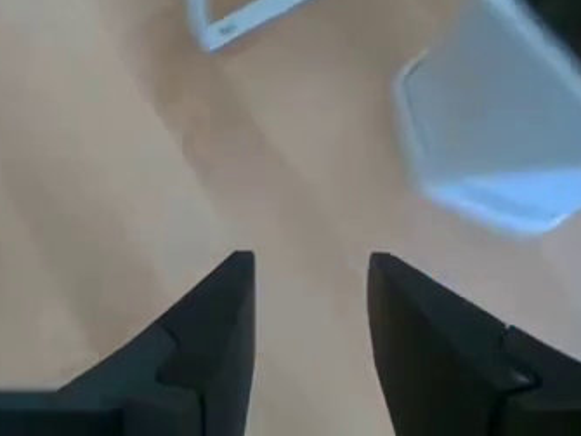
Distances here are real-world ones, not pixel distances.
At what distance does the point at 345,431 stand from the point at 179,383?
23.8 centimetres

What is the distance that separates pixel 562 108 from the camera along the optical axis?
21.0cm

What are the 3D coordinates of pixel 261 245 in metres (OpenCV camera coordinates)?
(-0.016, 0.015, 0.301)

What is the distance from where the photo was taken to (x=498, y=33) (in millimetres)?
211

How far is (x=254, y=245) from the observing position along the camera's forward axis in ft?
0.986

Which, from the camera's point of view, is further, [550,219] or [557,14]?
[550,219]

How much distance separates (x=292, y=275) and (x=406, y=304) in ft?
0.693

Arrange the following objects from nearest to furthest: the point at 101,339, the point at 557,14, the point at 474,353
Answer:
the point at 474,353 < the point at 557,14 < the point at 101,339

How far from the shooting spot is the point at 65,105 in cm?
31.1

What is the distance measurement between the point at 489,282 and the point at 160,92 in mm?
211

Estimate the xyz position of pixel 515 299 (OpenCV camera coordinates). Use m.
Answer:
(0.119, 0.043, 0.307)

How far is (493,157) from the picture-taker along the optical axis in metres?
0.264

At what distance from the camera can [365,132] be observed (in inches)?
12.89

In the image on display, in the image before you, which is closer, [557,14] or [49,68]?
[557,14]

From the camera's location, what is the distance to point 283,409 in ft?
0.912

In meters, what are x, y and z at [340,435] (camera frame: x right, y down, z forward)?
(0.024, 0.104, 0.277)

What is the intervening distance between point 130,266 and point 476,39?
0.641ft

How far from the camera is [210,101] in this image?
322mm

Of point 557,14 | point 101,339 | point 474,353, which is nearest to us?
point 474,353

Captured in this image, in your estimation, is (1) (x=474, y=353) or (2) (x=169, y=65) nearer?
(1) (x=474, y=353)

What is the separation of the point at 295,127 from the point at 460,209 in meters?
0.103

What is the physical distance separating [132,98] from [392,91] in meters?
0.152

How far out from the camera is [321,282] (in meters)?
0.299
